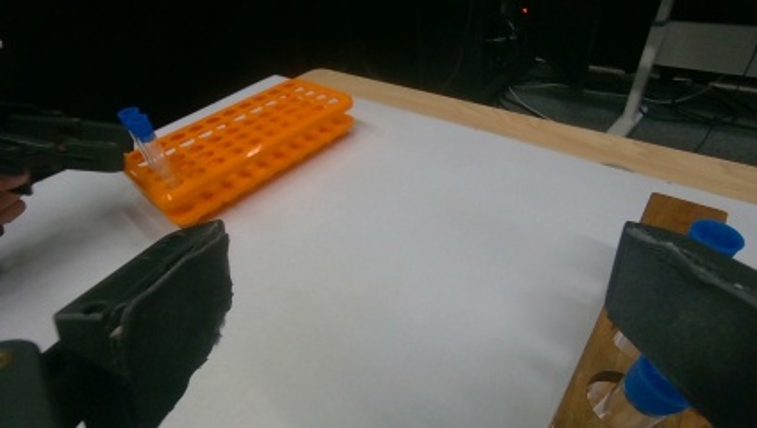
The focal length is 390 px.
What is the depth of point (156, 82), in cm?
104.6
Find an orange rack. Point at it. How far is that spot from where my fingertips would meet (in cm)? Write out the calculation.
Where the fingertips would meet: pixel (408, 236), depth: about 11.2 cm
Orange rack: pixel (232, 150), depth: about 39.9 cm
Ahead = object depth - fingertip depth = 39.9 - 11.2 = 28.7 cm
Right of the fingertips: about -15.8 cm
Down from the fingertips: about -7.1 cm
Straight-line distance = sqrt(ahead^2 + right^2 + down^2) = sqrt(28.7^2 + (-15.8)^2 + (-7.1)^2) = 33.5 cm
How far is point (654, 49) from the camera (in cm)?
135.2
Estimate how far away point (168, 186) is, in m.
0.35
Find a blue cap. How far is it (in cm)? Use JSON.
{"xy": [711, 232], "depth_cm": 14.4}
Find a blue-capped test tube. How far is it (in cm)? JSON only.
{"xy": [133, 118], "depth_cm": 31.2}
